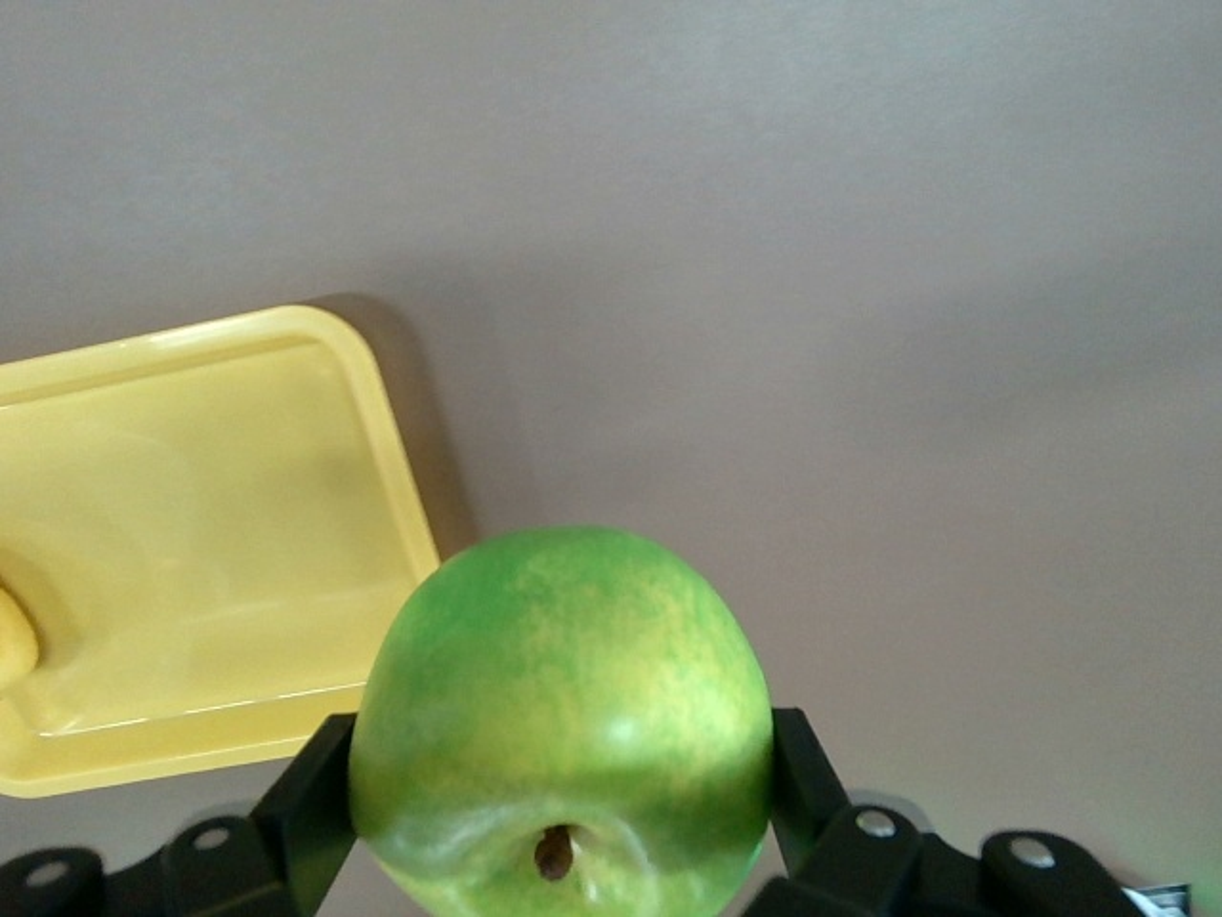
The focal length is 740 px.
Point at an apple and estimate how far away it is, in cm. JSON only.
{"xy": [562, 717], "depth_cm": 11.4}
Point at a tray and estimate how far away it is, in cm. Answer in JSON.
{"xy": [191, 480], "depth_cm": 41.3}
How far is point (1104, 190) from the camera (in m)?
0.358
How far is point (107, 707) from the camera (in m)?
0.480
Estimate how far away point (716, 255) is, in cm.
36.9
